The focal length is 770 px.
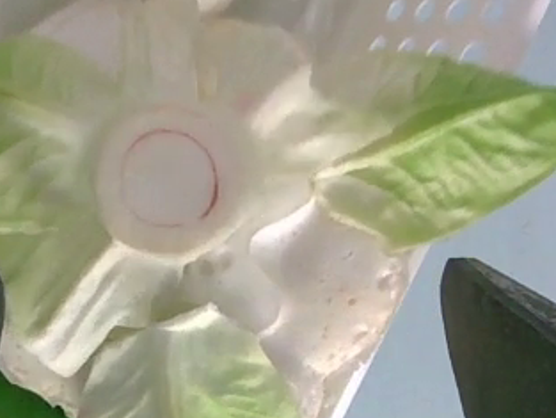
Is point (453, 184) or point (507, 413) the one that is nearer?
point (507, 413)

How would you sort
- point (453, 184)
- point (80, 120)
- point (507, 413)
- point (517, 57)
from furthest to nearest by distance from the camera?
1. point (517, 57)
2. point (453, 184)
3. point (80, 120)
4. point (507, 413)

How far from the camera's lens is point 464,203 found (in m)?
0.178

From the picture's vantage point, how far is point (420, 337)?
33.0 cm

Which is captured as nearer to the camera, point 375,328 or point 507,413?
point 507,413

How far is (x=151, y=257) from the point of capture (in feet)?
0.485

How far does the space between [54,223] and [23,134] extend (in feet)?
0.073

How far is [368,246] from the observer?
0.164 meters

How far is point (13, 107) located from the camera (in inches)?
6.41

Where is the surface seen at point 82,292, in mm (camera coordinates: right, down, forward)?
(-38, 16, 146)

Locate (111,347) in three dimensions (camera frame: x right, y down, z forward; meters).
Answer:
(-0.032, 0.027, 0.146)

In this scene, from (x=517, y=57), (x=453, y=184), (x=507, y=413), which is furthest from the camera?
(x=517, y=57)

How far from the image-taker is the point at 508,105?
0.180 meters

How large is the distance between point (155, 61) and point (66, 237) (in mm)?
42

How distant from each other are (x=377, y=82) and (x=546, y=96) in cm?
4.3

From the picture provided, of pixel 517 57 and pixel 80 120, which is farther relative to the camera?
pixel 517 57

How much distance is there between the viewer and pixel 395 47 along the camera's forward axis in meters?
0.254

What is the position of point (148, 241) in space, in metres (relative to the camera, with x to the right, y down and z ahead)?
(-0.025, 0.006, 0.147)

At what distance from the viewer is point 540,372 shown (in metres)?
0.107

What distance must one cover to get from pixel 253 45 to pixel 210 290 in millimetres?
52

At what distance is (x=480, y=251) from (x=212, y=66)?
210mm

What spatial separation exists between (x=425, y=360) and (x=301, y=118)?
7.98 inches

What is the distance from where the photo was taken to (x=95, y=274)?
146 mm
